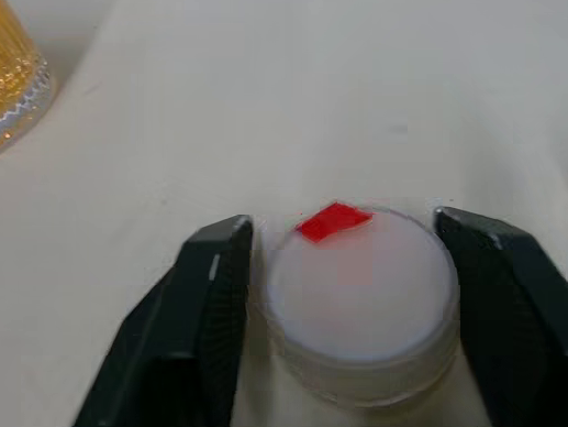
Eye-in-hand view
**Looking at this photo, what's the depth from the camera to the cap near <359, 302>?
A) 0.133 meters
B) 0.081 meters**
B) 0.081 meters

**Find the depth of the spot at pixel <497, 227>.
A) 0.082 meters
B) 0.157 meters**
A) 0.082 meters

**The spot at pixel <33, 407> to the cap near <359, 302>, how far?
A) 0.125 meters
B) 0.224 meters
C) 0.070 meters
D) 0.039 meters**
C) 0.070 meters

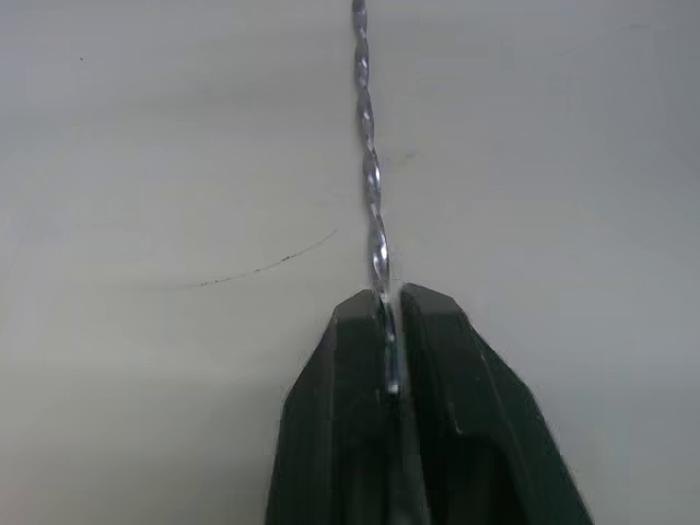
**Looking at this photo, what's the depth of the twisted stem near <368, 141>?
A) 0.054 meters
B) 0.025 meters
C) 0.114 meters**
C) 0.114 meters

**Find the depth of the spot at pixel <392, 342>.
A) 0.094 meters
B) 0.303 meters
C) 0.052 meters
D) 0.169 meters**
A) 0.094 meters

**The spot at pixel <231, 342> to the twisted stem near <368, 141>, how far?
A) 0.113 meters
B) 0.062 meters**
B) 0.062 meters

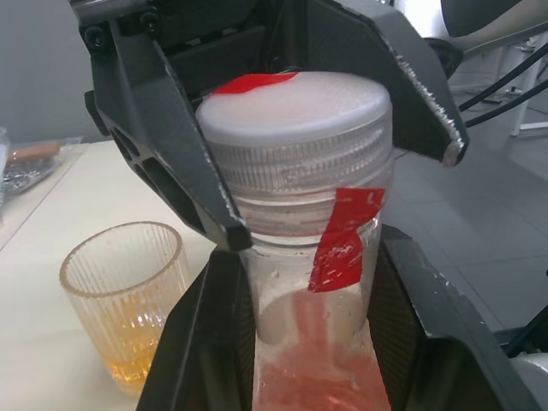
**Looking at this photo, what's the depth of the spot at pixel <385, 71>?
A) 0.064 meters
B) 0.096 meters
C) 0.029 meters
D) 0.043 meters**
A) 0.064 meters

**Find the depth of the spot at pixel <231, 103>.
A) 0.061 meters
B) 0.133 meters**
A) 0.061 meters

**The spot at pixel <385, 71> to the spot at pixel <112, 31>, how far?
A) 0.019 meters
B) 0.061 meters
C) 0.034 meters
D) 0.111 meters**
B) 0.061 meters

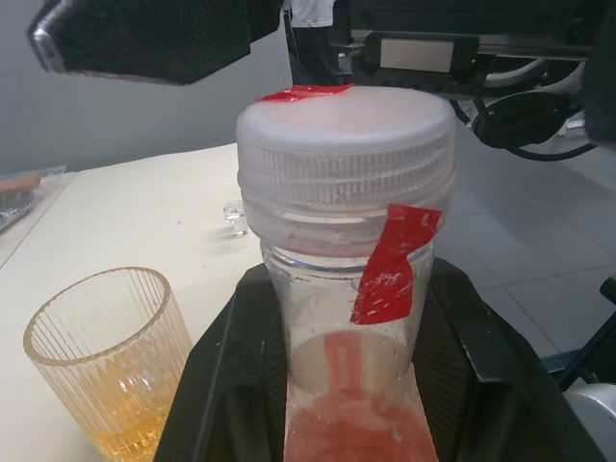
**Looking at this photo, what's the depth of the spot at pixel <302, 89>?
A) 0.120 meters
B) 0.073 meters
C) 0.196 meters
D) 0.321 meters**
B) 0.073 meters

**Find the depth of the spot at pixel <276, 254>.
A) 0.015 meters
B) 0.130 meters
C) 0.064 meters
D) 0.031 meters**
C) 0.064 meters

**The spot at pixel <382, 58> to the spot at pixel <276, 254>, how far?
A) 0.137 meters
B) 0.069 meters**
B) 0.069 meters

